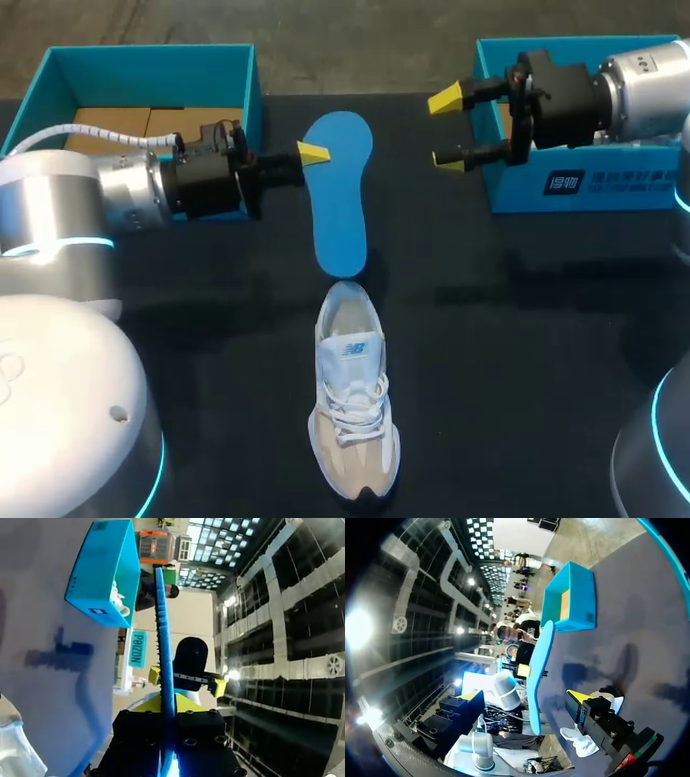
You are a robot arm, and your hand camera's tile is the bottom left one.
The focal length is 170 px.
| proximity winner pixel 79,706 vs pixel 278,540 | pixel 79,706 |
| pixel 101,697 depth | 78 cm |
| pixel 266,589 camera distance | 599 cm |
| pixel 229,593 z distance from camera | 819 cm |
